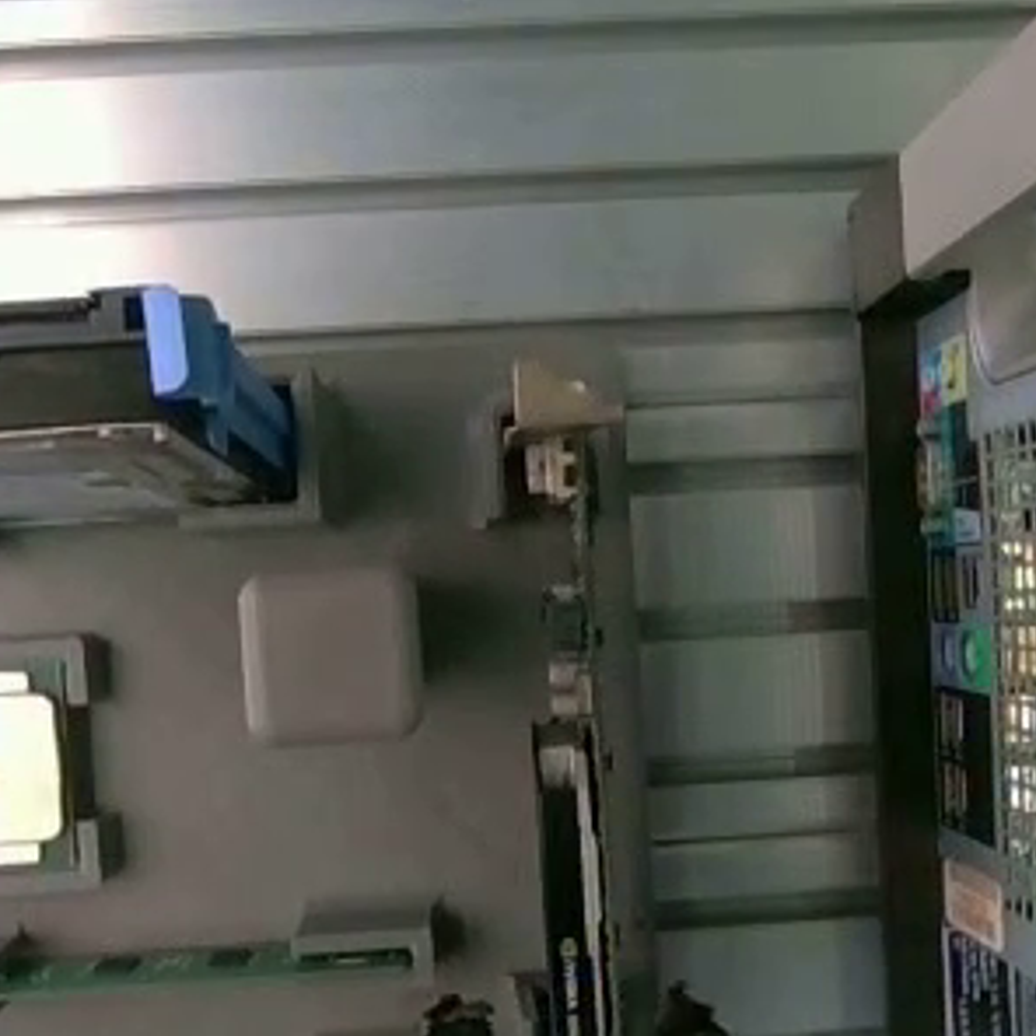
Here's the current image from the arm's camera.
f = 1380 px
the square grey block at pixel (330, 638), width
~29 mm
